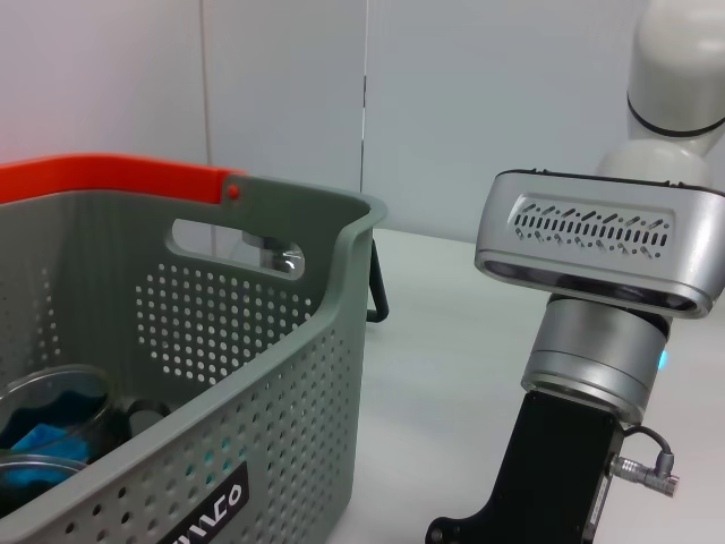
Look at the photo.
### Work out how far the surface at column 163, row 399 is from the camera's viewpoint.
About 52.0 centimeters

### How far apart are the surface at column 53, row 389 and the surface at column 424, row 204 in real space, point to point?
About 64.9 centimeters

### please estimate depth for the surface at column 526, row 24
About 84.1 centimeters

### Is it the case that the surface at column 164, row 434 lies farther from the camera than the surface at column 246, row 213? Write 1 for yes and 0 for no.
0

### Depth of the surface at column 424, row 204 from the viewer?
About 96.4 centimeters

### please estimate depth for the surface at column 224, row 105
About 65.1 centimeters

### The surface at column 53, row 389 — depth?
About 39.7 centimeters

